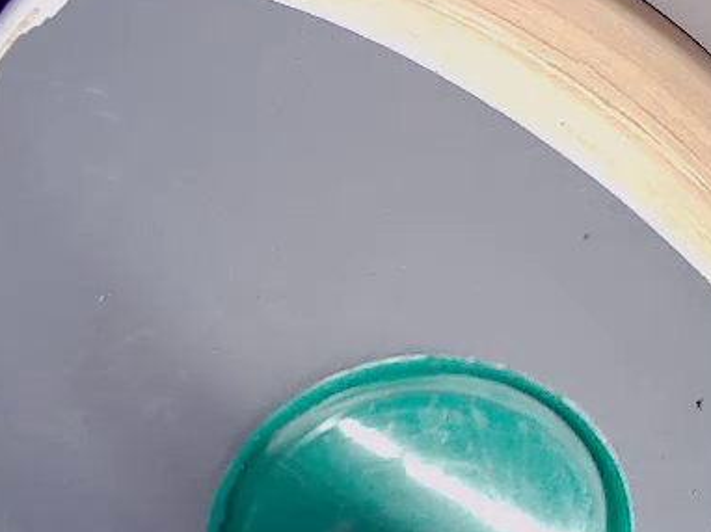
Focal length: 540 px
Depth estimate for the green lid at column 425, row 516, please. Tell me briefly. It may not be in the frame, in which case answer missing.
9 cm, roughly.
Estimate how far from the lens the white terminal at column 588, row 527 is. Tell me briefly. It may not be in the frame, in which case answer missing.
missing
